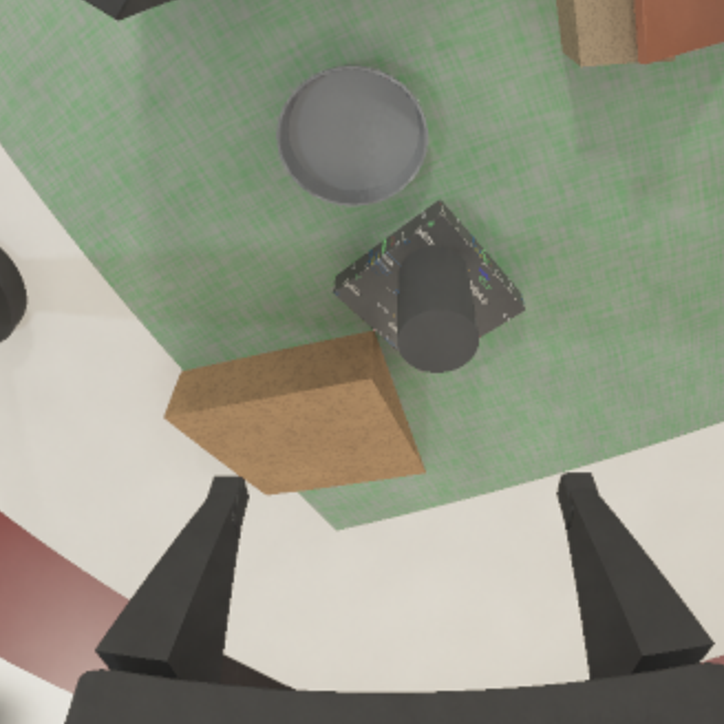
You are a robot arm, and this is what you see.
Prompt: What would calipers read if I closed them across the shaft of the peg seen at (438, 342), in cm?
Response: 4.1

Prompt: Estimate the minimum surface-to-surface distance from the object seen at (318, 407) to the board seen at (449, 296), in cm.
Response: 1.0

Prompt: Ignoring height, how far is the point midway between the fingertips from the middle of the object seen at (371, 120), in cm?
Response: 3.7

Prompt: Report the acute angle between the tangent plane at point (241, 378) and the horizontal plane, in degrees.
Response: 90

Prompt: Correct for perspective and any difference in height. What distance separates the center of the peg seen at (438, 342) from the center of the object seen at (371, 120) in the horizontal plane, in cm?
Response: 9.3

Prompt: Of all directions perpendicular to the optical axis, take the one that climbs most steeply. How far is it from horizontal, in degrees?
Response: 42

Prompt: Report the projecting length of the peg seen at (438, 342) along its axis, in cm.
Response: 6.0

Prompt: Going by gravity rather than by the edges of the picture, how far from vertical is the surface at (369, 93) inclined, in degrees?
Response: 90

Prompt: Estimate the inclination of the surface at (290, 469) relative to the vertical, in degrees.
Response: 74

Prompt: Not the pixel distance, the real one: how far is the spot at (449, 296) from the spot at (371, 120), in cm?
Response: 10.2

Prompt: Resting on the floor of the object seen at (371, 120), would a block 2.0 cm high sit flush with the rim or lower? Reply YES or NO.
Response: NO

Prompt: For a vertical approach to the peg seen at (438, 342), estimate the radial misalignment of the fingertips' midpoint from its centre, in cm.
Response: 5.9

